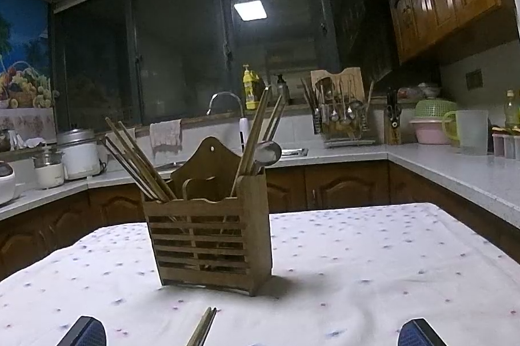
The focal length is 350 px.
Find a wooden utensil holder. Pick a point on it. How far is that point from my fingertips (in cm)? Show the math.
Where the fingertips would meet: at (252, 315), depth ≈ 12.9 cm
Wooden utensil holder: at (212, 244), depth ≈ 41.1 cm
Forward = object depth - fingertip depth = 41.1 - 12.9 = 28.2 cm
Right of the fingertips ≈ -4.5 cm
Down from the fingertips ≈ -0.5 cm
Distance = √(forward² + right² + down²) = √(28.2² + (-4.5)² + (-0.5)²) = 28.6 cm
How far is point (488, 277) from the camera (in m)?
0.334
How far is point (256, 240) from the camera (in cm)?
40.9
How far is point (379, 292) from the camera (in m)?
0.362
